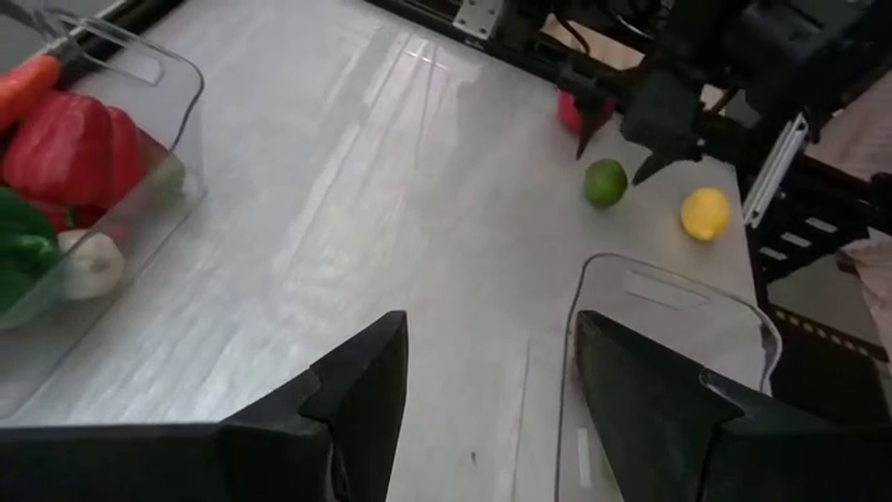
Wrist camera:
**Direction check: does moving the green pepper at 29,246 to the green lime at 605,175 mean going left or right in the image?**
right

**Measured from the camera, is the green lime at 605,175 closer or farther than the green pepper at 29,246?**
farther

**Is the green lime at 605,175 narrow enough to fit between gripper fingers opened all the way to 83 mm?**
yep

